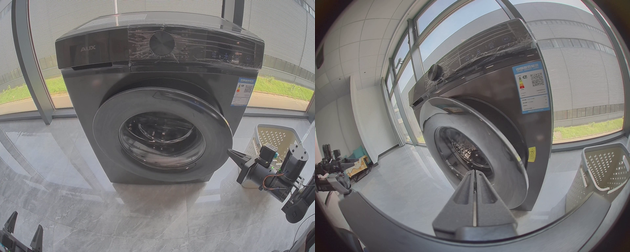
1. What is the distance between the camera and the point at <416, 75>? Report lengths in cm. Number only.
105.8
2. Camera-to-point at <421, 154> range? Report lengths in cm. Number only.
159.4
3. Is the point at <440, 73> farther from the camera than the point at <409, 85>, or is it the other way around?
point at <409, 85>
4. what's the real distance the point at <421, 154> to the point at <416, 75>
Report lengths in cm. Number only.
150.4
5. the depth at the point at <444, 65>? Report lengths in cm. Number only.
22.3
